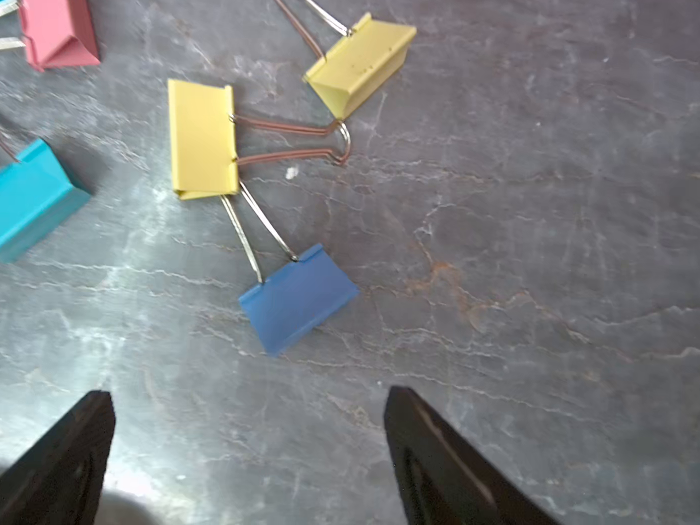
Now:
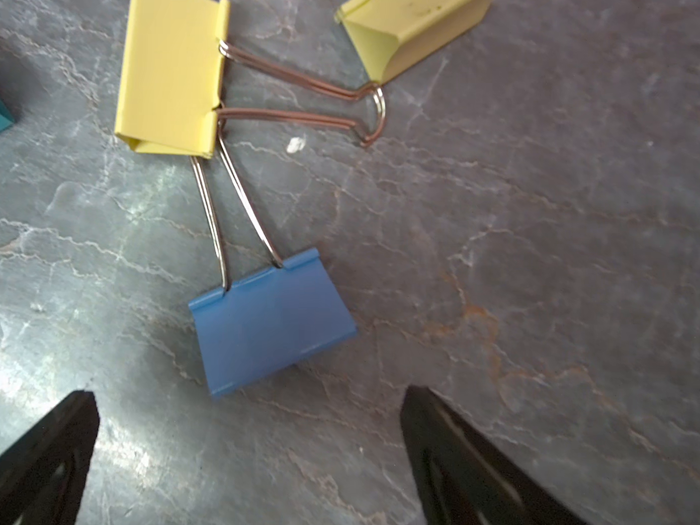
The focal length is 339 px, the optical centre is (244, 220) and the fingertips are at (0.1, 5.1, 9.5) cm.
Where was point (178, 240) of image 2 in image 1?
[221, 256]
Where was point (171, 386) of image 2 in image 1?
[234, 363]
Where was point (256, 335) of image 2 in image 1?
[290, 310]
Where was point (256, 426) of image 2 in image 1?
[300, 380]
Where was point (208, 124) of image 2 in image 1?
[232, 171]
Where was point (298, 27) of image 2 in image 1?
[278, 91]
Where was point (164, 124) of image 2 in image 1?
[203, 177]
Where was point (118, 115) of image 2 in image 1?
[174, 178]
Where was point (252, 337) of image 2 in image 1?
[288, 312]
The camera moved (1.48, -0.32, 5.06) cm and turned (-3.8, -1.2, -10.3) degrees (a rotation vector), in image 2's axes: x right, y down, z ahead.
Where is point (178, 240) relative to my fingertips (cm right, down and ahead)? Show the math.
Same point in image 1: (221, 256)
Lens distortion: small
Corrected for the turn = (221, 256) rotated by (3.8, 1.2, 10.3) degrees = (224, 229)
Shift in x = 224 - 178 = 46 px
Pixels from centre = 224 - 244 = -20 px
Depth = (focal length · move right - pixels from centre · move ahead) / shift = (339 · 1.48 - (-20) · 5.06) / 46 = (501.72 - (-101.2)) / 46 = 602.92 / 46 = 13.1 cm
Right of the camera = (x - centre x) · depth / focal length = (178 - 244) · 13.1 / 339 = -2.6 cm
Down from the camera = (y - centre y) · depth / focal length = (240 - 220) · 13.1 / 339 = 0.8 cm
From the fingertips = (right, down, depth) - fingertips = (-2.6, 0.8, 13.1) - (0.1, 5.1, 9.5) = (-2.7, -4.3, 3.6) cm
Would the fingertips close on that exact spot? no
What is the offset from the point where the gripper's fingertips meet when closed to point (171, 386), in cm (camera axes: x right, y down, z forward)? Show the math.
Same point in image 1: (234, 363)
Lens distortion: small
Corrected for the turn = (234, 363) rotated by (3.8, 1.2, 10.3) degrees = (218, 334)
Shift in y = 334 - 386 = -52 px
Pixels from centre = 334 - 220 = 114 px
Depth = (focal length · move down - pixels from centre · move ahead) / shift = (339 · (-0.32) - 114 · 5.06) / (-52) = (-108.48 - 576.84) / (-52) = -685.32 / (-52) = 13.2 cm
Right of the camera ≈ -2.9 cm
Down from the camera ≈ 6.1 cm
From the fingertips = (right, down, depth) - fingertips = (-2.9, 6.1, 13.2) - (0.1, 5.1, 9.5) = (-3.0, 1.0, 3.7) cm
Would the fingertips close on that exact spot? no
